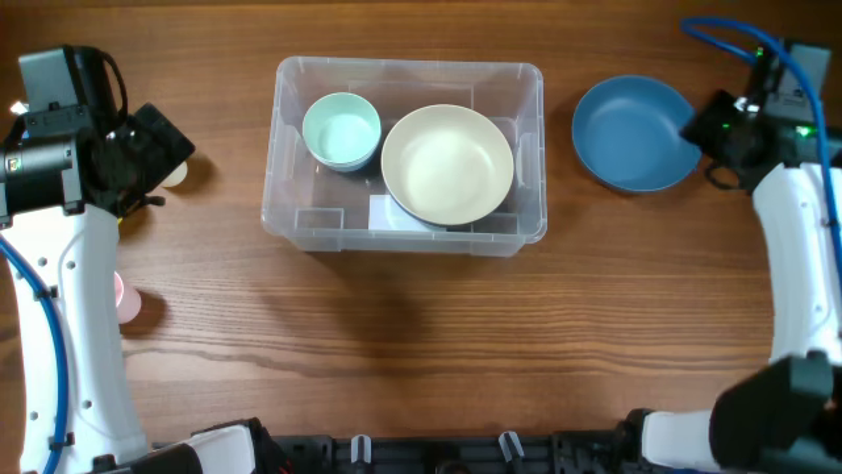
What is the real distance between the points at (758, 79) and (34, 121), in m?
0.643
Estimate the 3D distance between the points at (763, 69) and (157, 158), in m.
0.601
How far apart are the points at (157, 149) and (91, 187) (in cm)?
18.3
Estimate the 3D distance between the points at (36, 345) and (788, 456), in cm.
53.1
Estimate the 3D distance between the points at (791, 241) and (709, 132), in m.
0.254
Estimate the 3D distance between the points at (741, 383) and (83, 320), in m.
0.479
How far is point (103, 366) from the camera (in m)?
0.404
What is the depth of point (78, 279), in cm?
40.3
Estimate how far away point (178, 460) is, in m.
0.442
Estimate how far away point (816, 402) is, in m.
0.403
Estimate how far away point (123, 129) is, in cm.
58.9
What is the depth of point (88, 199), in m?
0.418
